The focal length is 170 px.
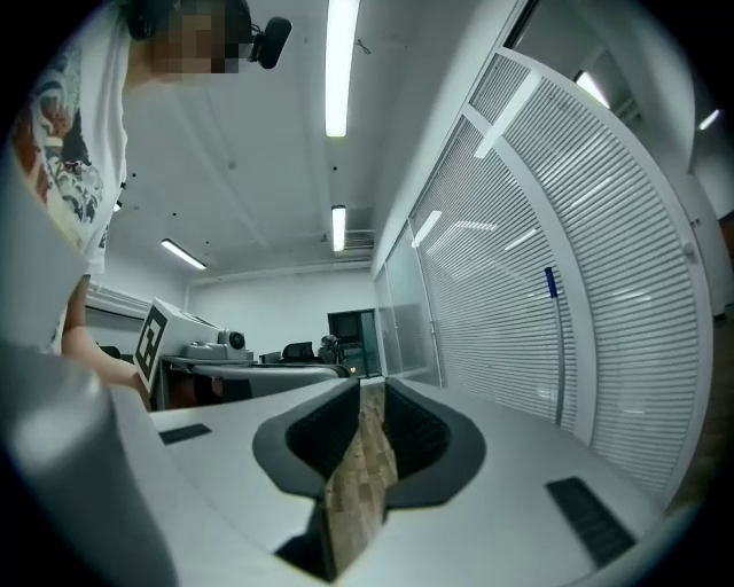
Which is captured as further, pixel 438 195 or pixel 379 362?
pixel 379 362

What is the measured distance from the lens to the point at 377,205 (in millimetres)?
3014

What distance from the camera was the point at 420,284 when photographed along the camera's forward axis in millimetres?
1837

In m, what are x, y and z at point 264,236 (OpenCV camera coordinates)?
(-2.355, -1.278, 3.317)

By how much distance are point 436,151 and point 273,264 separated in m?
4.042

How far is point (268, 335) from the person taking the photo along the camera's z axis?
3627 millimetres

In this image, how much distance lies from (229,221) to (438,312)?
3.877m

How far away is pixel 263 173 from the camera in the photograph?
2094 mm

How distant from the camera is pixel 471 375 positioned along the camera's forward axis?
1.101 metres

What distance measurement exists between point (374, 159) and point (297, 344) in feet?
9.604

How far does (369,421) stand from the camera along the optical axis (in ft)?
6.744

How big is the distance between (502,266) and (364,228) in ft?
11.927

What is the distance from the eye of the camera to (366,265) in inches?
166.36

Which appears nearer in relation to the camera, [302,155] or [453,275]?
[453,275]

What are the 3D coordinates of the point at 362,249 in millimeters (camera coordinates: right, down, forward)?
(-217, -1077, 3975)

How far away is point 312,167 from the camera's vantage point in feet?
7.377

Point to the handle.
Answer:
(561, 351)

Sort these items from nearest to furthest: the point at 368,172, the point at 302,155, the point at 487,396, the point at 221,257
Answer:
1. the point at 487,396
2. the point at 302,155
3. the point at 368,172
4. the point at 221,257
